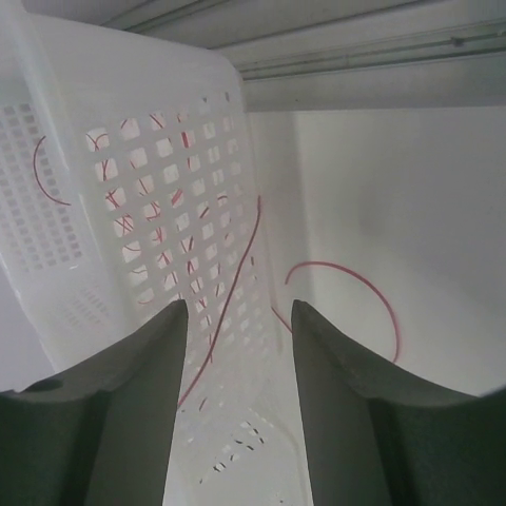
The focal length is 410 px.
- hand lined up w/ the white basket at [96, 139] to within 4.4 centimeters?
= Nope
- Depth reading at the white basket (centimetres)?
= 12
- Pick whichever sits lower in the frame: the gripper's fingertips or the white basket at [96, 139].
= The gripper's fingertips
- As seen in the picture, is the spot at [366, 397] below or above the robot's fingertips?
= Below
